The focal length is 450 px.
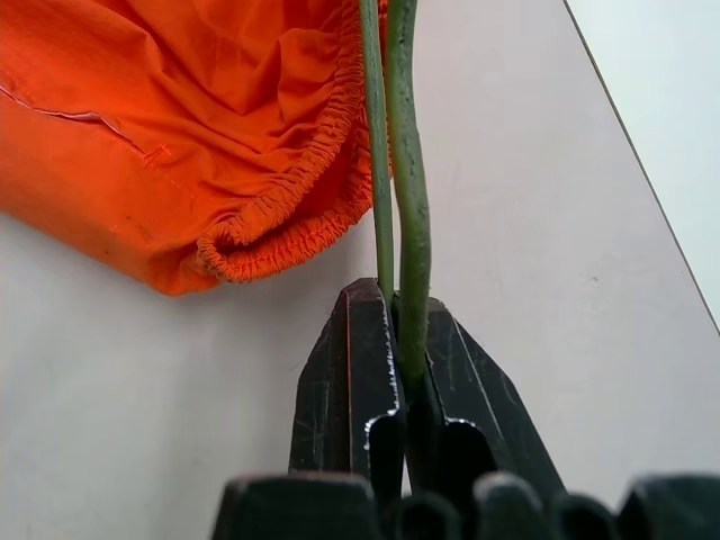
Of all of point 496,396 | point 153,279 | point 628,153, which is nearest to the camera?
point 496,396

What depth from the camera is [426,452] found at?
0.063 metres

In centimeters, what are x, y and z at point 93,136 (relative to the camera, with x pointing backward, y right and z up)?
(-13.5, -7.9, 4.0)

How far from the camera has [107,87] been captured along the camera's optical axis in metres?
0.145

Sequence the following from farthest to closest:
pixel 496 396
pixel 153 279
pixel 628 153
1. pixel 628 153
2. pixel 153 279
3. pixel 496 396

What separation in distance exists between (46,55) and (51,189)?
1.98 inches

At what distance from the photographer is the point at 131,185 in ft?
0.435

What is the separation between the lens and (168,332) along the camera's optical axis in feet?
0.507

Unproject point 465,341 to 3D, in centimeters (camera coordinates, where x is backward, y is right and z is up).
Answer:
(-7.0, 1.8, -1.2)

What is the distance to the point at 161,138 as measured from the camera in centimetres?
14.4

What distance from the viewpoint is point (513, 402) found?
2.47 inches

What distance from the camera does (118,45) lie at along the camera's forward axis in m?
0.146

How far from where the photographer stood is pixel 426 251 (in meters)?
0.062

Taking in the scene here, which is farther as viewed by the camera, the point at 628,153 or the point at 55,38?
the point at 628,153

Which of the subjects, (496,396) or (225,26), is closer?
(496,396)

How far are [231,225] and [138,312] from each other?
0.061m

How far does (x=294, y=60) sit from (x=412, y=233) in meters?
0.106

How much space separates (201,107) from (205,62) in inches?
0.64

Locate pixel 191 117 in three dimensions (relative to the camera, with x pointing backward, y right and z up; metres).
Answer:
(-0.152, -0.056, 0.052)

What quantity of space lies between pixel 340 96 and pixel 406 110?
0.218 feet

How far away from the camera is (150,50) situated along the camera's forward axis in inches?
5.83

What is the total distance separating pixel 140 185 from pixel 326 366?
99mm

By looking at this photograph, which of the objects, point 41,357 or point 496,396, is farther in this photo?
point 41,357
